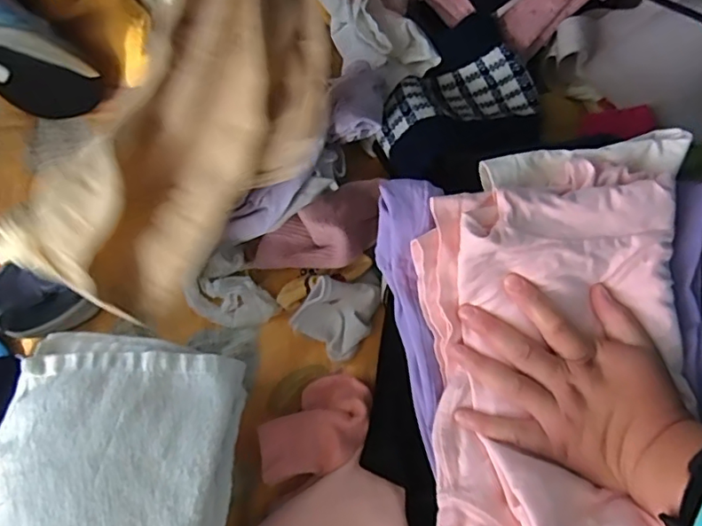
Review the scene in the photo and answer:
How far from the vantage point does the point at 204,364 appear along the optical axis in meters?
0.402

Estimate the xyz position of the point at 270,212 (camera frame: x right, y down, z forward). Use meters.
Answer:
(-0.070, -0.044, 0.472)

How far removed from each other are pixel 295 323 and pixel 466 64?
297 millimetres

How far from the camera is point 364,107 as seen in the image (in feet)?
1.527

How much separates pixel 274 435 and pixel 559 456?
0.217m

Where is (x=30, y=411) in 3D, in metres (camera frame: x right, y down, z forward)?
(-0.224, 0.103, 0.385)

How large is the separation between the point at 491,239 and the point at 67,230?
296 mm

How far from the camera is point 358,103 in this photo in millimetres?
462

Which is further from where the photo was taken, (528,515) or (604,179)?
(604,179)

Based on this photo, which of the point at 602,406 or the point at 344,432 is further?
the point at 344,432

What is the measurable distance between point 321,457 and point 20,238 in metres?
0.293

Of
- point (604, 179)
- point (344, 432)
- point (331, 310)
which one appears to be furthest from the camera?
point (331, 310)

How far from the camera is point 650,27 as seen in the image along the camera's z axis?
53.5 cm

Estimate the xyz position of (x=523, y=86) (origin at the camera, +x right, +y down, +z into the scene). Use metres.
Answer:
(0.165, -0.169, 0.511)

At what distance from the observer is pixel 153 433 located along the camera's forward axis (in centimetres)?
36.9

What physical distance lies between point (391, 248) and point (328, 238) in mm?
91

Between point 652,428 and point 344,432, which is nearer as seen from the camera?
point 652,428

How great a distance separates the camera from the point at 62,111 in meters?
0.611

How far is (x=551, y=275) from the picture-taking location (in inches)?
14.94

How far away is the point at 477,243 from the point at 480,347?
0.086 meters

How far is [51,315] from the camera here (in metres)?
0.488

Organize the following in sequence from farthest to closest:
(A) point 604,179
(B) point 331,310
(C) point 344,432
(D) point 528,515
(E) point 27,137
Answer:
1. (E) point 27,137
2. (B) point 331,310
3. (C) point 344,432
4. (A) point 604,179
5. (D) point 528,515

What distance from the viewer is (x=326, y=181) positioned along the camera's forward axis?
1.613 feet
